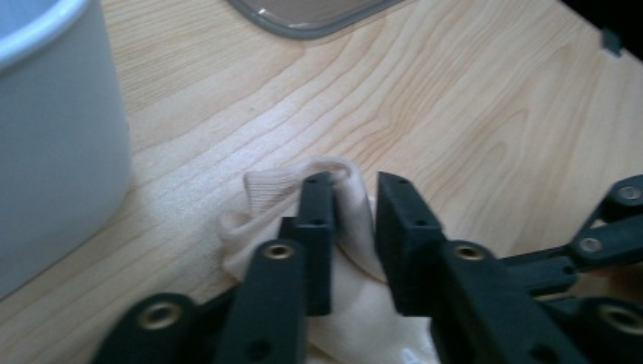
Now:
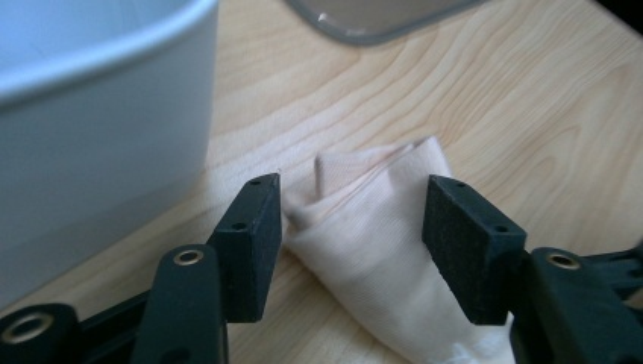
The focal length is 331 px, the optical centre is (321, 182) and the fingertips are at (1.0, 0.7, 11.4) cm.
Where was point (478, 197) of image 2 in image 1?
[413, 192]
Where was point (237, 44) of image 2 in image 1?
[166, 44]
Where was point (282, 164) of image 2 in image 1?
[223, 174]
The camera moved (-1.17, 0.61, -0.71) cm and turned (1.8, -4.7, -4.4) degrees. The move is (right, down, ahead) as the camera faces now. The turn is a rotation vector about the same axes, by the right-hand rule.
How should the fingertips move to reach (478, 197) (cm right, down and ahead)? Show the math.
Same point in image 1: (413, 192)
Lens distortion: small
Without the rotation = (413, 192) rotated by (-1.8, 4.7, 4.4) degrees = (442, 211)
Parallax in x = 442 - 478 = -36 px
Pixels from centre = 442 - 321 = 121 px
Depth = (focal length · move right - pixels from centre · move ahead) / parallax = (331 · (-1.17) - 121 · (-0.71)) / (-36) = (-387.27 - (-85.91)) / (-36) = -301.36 / (-36) = 8.4 cm
Right of the camera = (x - centre x) · depth / focal length = (478 - 321) · 8.4 / 331 = 4.0 cm
Down from the camera = (y - centre y) · depth / focal length = (197 - 182) · 8.4 / 331 = 0.4 cm
Offset = (right, down, depth) - fingertips = (4.0, 0.4, 8.4) - (1.0, 0.7, 11.4) = (3.0, -0.3, -3.0) cm
Between the fingers? maybe
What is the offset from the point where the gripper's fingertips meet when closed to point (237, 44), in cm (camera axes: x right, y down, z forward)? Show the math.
Same point in image 1: (166, 44)
Lens distortion: small
Without the rotation = (166, 44) rotated by (-1.8, 4.7, 4.4) degrees = (210, 50)
Parallax in x = 210 - 237 = -27 px
Pixels from centre = 210 - 321 = -111 px
Depth = (focal length · move right - pixels from centre · move ahead) / parallax = (331 · (-1.17) - (-111) · (-0.71)) / (-27) = (-387.27 - 78.81) / (-27) = -466.08 / (-27) = 17.3 cm
Right of the camera = (x - centre x) · depth / focal length = (237 - 321) · 17.3 / 331 = -4.4 cm
Down from the camera = (y - centre y) · depth / focal length = (44 - 182) · 17.3 / 331 = -7.2 cm
Offset = (right, down, depth) - fingertips = (-4.4, -7.2, 17.3) - (1.0, 0.7, 11.4) = (-5.4, -7.9, 5.9) cm
Between the fingers? no
